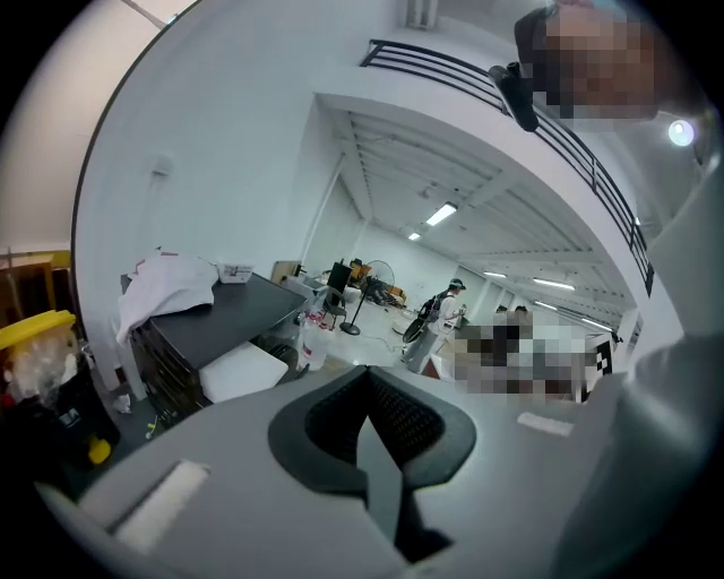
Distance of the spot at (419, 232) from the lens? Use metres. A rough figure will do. The depth is 4.50 m.
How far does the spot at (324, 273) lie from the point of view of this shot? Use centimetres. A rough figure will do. 420 cm from the camera.
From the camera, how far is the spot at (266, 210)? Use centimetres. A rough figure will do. 131 cm from the camera.
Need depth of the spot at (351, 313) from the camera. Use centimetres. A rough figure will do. 384 cm, roughly.
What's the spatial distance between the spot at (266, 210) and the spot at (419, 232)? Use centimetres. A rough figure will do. approx 406 cm
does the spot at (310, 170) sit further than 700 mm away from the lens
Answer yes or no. Yes
